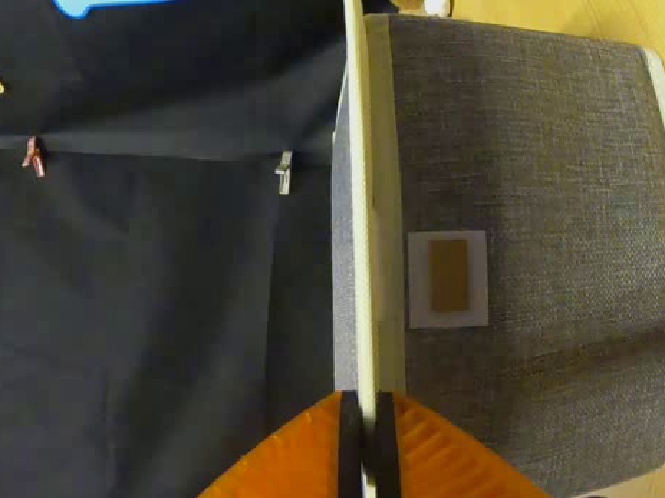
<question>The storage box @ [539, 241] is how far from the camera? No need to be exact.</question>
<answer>7 in.</answer>
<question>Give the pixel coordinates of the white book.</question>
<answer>Not in view.</answer>
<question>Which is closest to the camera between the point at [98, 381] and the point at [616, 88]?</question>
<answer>The point at [616, 88].</answer>
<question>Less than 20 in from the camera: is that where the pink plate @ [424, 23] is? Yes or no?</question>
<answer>Not in view.</answer>
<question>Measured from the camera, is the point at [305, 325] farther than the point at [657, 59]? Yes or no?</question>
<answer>Yes.</answer>
